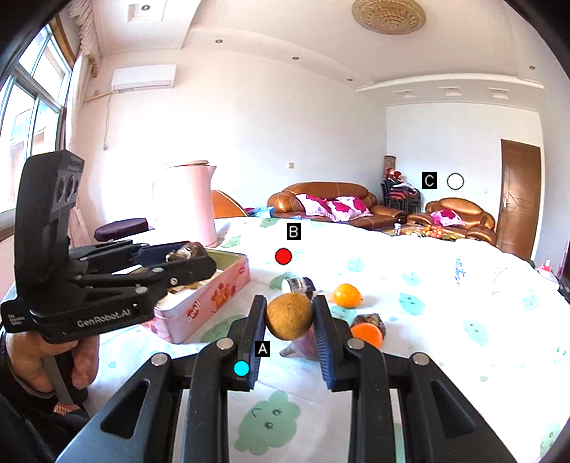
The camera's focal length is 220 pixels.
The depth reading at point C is 119.9 inches.
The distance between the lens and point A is 2.7 inches.
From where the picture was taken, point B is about 19.5 inches away.
